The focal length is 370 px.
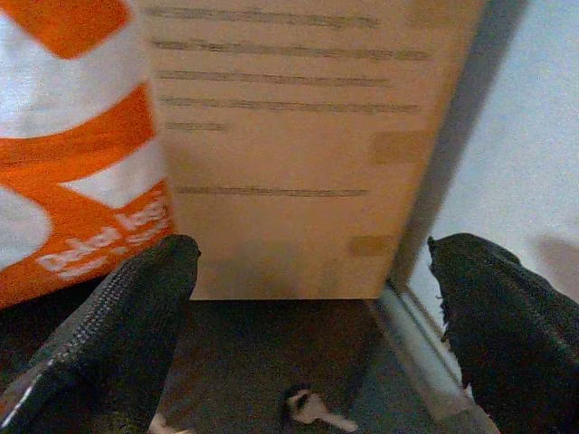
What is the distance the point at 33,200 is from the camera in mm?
233

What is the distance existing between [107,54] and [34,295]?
0.198 meters

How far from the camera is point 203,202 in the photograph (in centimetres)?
24.7

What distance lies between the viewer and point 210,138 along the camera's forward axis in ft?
0.706

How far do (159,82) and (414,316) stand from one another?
0.279 meters

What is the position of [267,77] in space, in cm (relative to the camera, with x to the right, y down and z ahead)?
(-1.1, -7.3, 19.4)

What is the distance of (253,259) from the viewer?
11.31 inches

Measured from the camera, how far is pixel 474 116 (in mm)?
257

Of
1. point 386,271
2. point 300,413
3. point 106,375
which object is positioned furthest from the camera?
point 386,271

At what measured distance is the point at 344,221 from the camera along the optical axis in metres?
0.268

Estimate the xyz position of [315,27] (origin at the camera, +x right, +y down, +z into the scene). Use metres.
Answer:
(0.013, -0.092, 0.180)

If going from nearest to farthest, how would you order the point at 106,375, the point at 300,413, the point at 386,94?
the point at 106,375 → the point at 386,94 → the point at 300,413

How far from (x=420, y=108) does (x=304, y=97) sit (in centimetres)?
7.0

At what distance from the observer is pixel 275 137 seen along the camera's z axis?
0.218 metres

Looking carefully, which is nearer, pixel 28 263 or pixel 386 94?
pixel 386 94

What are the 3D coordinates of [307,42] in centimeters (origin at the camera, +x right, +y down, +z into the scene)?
(0.9, -8.7, 18.4)

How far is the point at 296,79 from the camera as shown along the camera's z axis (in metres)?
0.196

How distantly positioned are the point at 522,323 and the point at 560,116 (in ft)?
0.638

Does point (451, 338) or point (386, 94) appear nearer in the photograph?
point (451, 338)

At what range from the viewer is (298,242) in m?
0.278

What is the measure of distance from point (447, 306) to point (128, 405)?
76mm

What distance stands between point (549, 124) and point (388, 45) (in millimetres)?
110
